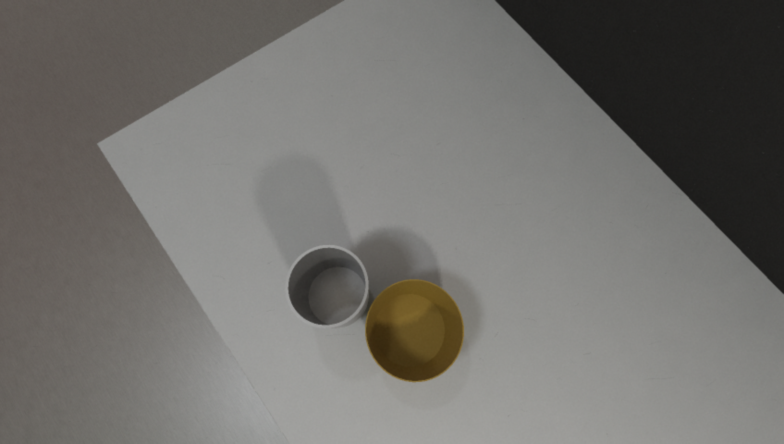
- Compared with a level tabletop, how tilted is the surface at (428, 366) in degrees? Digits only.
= 80
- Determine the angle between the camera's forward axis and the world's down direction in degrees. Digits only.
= 16
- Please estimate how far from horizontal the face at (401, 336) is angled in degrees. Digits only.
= 0
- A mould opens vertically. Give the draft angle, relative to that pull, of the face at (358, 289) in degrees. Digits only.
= 90
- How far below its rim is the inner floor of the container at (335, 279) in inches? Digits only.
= 5
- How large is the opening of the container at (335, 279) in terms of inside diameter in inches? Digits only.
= 3
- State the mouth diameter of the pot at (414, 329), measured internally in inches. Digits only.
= 5
